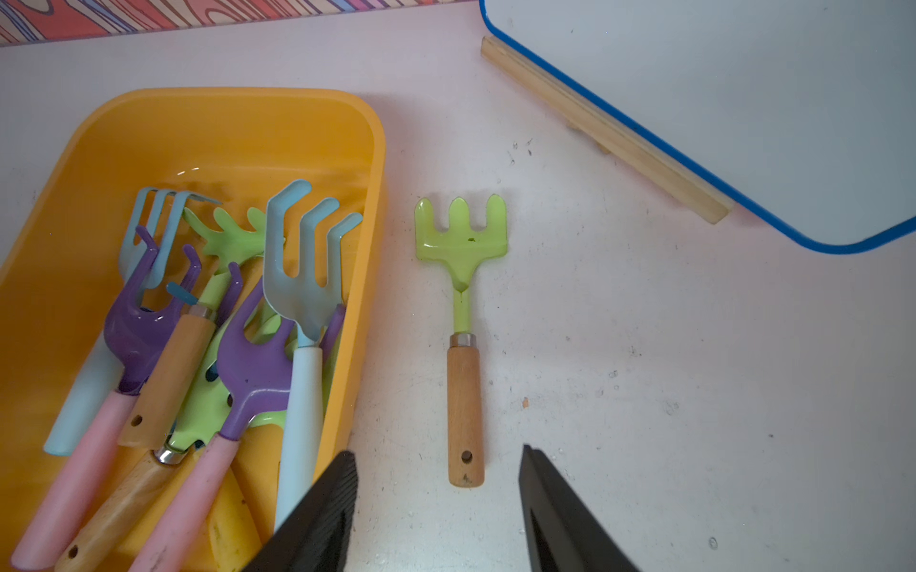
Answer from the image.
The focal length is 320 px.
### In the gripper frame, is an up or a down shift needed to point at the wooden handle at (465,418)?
In the gripper's own frame, the vertical direction toward the wooden handle at (465,418) is down.

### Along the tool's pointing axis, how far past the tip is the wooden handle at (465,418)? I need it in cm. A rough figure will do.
Around 8 centimetres forward.

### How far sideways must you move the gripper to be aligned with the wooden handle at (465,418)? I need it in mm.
Roughly 13 millimetres right for the wooden handle at (465,418).

